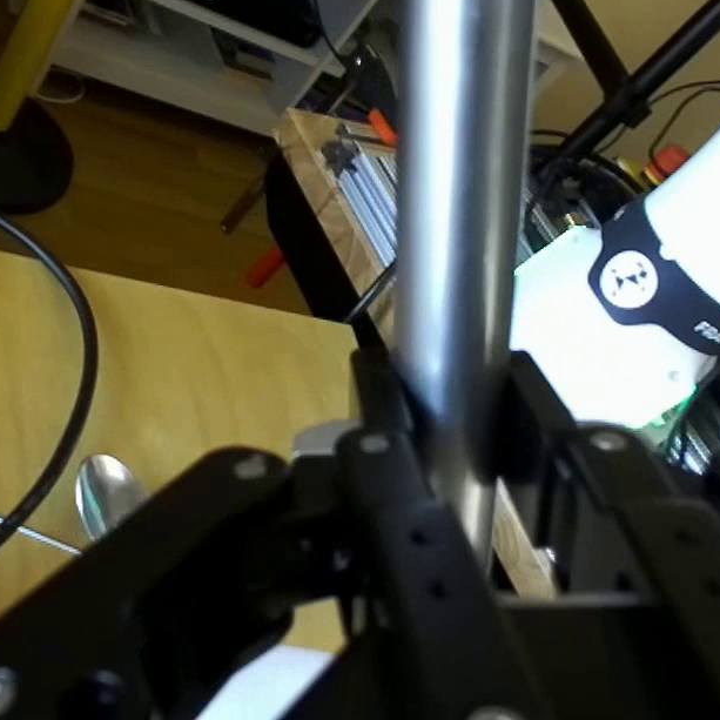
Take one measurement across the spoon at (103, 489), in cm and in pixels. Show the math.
Physical size ≈ 2.9 cm
Endpoints: (79, 512), (127, 468)
Size in pixels = √((127 - 79)² + (512 - 468)²) = 65 px
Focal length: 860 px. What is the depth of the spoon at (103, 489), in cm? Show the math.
Distance from the camera = focal length × physical size / size in pixels = 860 × 2.9 / 65 = 38.4 cm
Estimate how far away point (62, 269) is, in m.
0.472
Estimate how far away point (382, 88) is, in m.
0.726
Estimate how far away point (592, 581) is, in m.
0.113
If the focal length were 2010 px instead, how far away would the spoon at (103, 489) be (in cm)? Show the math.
Distance from the camera = focal length × physical size / size in pixels = 2010 × 2.9 / 65 = 89.7 cm
